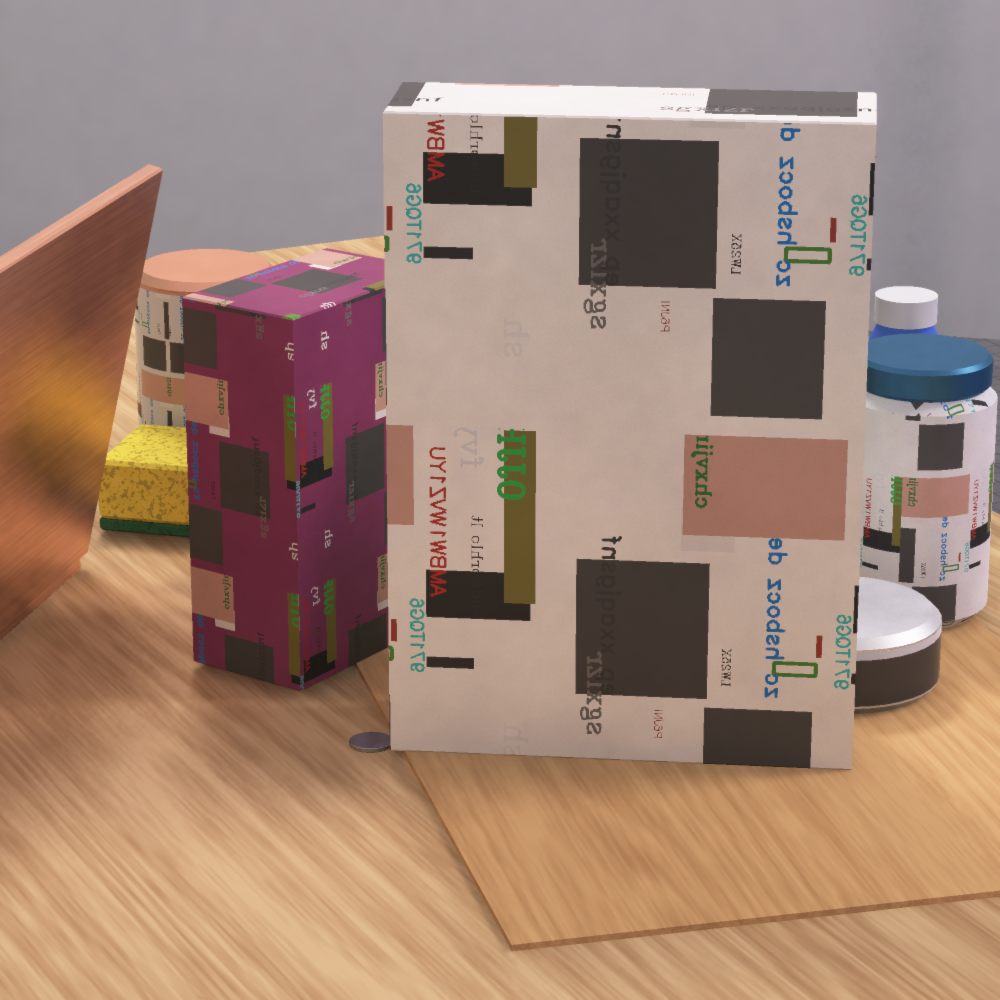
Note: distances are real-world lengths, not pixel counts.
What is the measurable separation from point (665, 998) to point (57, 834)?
0.273m

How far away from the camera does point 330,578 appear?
1464mm

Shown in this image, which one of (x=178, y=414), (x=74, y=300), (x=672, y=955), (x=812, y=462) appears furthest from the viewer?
(x=178, y=414)

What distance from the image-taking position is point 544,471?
4.440 ft

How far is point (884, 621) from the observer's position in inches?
56.94

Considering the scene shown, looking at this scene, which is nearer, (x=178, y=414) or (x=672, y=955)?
(x=672, y=955)

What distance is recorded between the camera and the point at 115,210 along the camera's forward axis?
1.492 m

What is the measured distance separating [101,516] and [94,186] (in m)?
2.738

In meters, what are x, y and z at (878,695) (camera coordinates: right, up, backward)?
(0.162, -0.084, -1.434)

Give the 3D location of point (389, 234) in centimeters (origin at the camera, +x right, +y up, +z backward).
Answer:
(-4.4, 10.5, -132.8)

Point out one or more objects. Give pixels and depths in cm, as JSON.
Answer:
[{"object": "jar", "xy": [929, 469], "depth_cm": 150.0}, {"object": "box", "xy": [626, 420], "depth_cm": 134.2}]

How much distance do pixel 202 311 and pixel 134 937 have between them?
310 mm

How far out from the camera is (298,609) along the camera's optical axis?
1449 millimetres

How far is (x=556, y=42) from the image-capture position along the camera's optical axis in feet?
13.656

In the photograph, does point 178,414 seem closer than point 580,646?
No

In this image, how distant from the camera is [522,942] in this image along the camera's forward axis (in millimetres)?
1233

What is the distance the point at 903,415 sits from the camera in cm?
149.4

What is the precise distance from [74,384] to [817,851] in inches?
16.63
